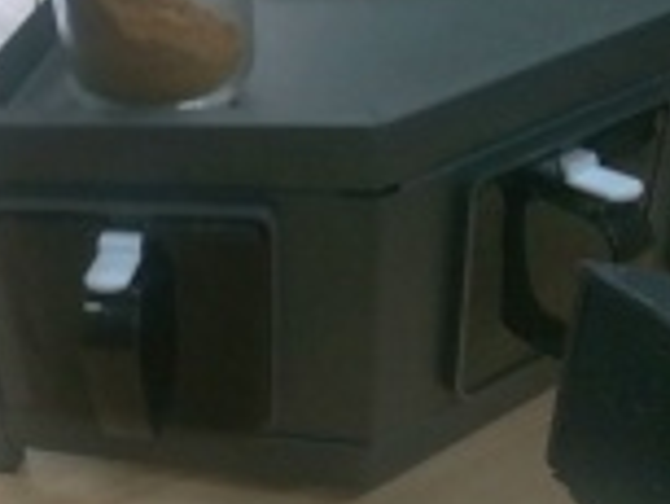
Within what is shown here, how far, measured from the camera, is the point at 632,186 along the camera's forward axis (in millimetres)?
267

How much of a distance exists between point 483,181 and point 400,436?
3.07 inches

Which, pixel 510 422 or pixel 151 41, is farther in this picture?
pixel 510 422

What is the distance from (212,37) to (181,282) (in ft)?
0.25

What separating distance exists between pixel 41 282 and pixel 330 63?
133 millimetres

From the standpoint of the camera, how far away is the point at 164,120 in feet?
0.77

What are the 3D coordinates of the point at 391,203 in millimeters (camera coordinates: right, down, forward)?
(12, -12, 241)

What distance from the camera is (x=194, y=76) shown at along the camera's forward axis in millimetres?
280

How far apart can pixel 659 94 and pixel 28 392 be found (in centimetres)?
20.6

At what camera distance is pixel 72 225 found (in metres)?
0.24

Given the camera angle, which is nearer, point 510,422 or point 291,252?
point 291,252

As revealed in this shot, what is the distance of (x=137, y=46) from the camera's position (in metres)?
0.27

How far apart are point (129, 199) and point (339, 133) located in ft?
0.18

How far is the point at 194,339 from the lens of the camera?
258 millimetres

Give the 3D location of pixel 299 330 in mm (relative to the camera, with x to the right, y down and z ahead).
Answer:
(-10, 21, 259)

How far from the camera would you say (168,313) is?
0.814 ft

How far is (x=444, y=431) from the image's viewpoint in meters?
0.30

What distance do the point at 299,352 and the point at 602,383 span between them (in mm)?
167

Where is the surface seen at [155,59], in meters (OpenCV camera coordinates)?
(-0.052, -0.056, 0.272)

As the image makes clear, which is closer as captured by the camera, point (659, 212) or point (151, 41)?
point (151, 41)

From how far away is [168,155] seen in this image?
23.6 centimetres
